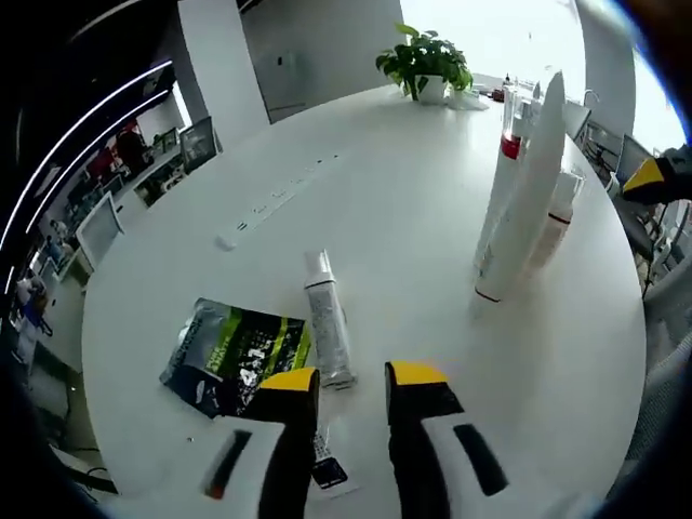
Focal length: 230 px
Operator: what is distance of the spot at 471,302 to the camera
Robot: I'd estimate 18 cm.
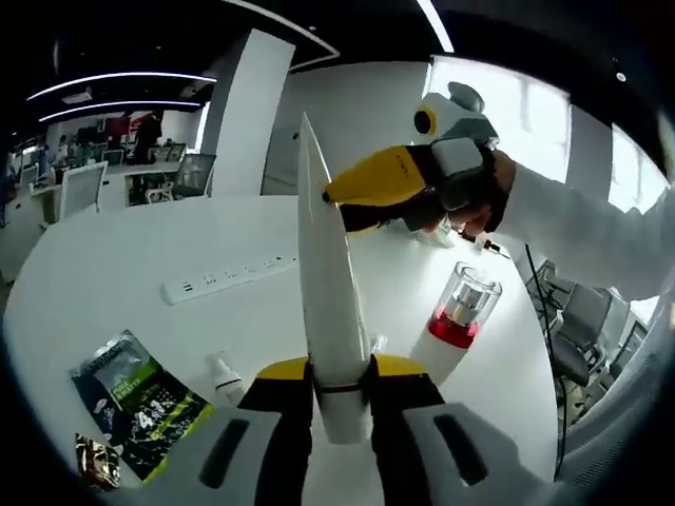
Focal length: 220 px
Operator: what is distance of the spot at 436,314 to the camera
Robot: I'd estimate 15 cm.
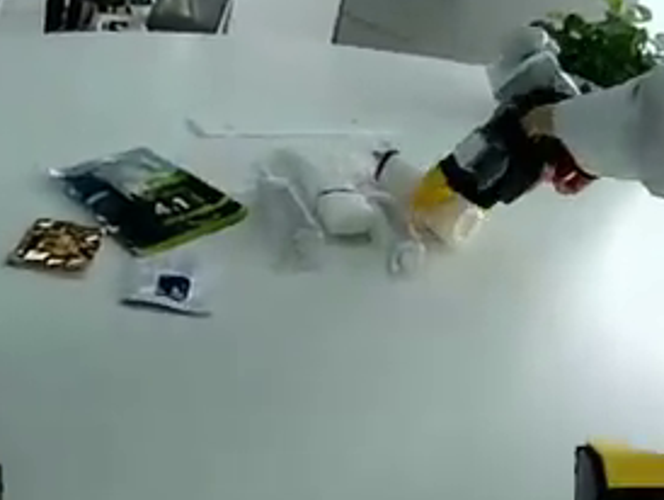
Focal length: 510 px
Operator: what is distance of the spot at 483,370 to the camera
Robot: I'd estimate 34 cm.
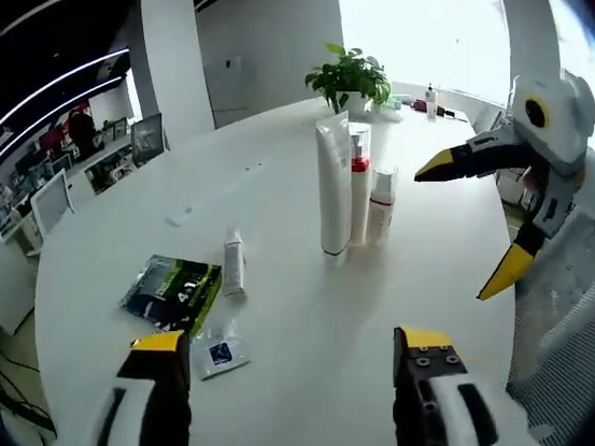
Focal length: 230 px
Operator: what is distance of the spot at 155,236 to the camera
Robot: I'd estimate 38 cm.
